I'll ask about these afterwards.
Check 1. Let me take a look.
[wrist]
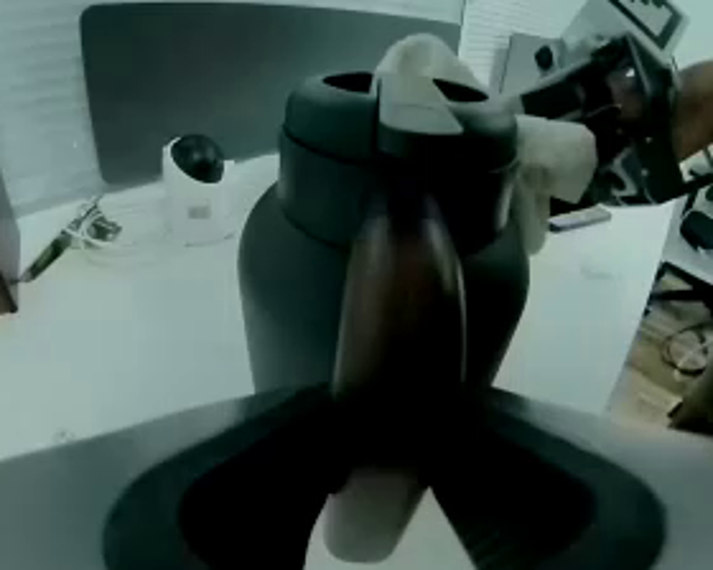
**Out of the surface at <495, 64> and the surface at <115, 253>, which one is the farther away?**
The surface at <495, 64>

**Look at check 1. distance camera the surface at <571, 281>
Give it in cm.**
About 40.5 cm

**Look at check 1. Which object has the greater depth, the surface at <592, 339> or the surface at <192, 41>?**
The surface at <192, 41>

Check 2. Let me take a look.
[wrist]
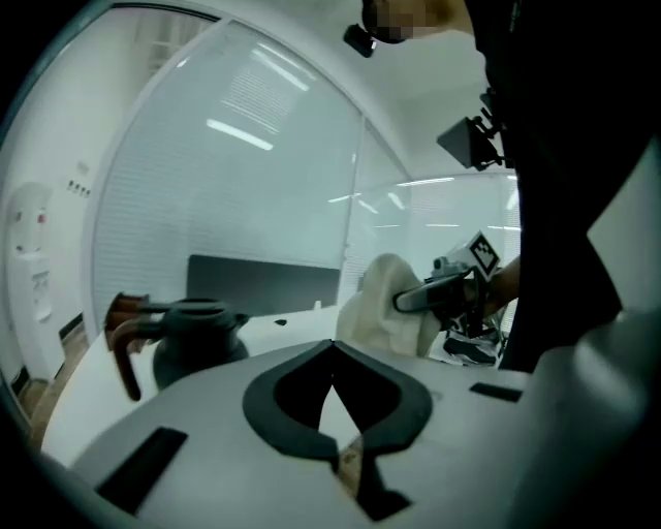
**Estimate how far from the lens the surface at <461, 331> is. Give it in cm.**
About 18.7 cm

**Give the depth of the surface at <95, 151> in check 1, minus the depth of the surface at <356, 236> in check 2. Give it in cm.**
-71.8 cm

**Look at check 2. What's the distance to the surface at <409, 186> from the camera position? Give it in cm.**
About 197.3 cm

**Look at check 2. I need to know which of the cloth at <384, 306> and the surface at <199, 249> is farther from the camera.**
The surface at <199, 249>

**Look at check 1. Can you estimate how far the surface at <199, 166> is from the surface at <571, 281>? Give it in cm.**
About 43.1 cm

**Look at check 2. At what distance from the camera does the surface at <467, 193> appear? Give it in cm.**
About 151.0 cm

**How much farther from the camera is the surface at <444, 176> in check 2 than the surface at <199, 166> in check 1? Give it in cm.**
130.5 cm

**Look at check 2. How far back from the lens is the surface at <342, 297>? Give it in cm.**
About 109.3 cm

